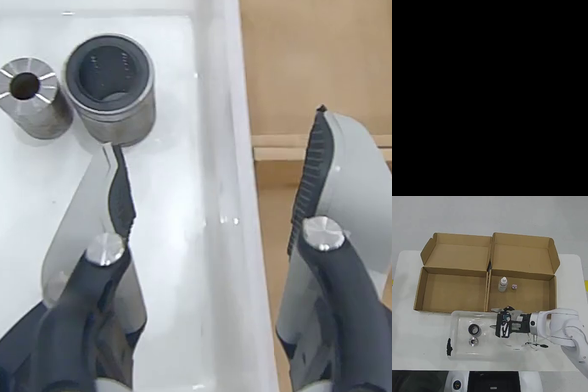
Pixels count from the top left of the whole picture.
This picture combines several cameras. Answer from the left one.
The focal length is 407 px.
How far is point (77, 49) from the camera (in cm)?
23.4
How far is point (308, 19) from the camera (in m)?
0.34
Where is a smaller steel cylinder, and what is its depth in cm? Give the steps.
Pixel: (29, 101)
Opposite edges: (3, 65), (67, 129)
Apparent size = √((67 - 3)² + (129 - 65)²) = 91 px
True size ≈ 5.7 cm
Distance from the camera = focal length · true size / apparent size = 407 · 5.7 / 91 = 25.5 cm
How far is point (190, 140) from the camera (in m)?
0.30
